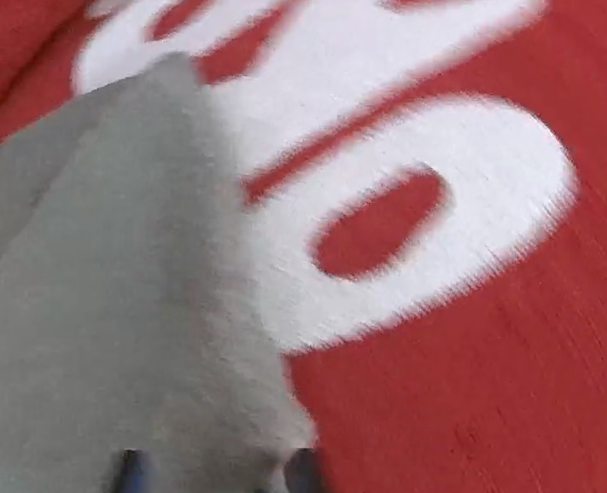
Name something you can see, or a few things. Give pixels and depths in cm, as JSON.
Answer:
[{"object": "sweater", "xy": [92, 333], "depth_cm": 18.0}]

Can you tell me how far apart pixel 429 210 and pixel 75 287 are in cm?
13.3

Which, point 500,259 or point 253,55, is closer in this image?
point 500,259

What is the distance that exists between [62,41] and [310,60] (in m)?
0.161

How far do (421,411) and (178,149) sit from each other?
12.9cm

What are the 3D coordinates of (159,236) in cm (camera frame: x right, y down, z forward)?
(-5.2, -0.4, 18.6)

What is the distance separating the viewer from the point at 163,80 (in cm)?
21.0

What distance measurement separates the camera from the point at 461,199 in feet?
0.534

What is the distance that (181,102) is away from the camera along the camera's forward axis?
204mm

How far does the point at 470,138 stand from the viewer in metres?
0.167

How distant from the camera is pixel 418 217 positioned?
166mm

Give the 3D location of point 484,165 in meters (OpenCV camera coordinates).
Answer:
(0.059, -0.028, 0.163)

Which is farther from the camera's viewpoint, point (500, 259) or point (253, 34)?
point (253, 34)

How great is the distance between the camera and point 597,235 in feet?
0.484

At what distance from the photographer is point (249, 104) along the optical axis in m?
0.199

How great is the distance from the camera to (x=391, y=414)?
0.156 metres

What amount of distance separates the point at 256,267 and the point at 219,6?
12.8 cm
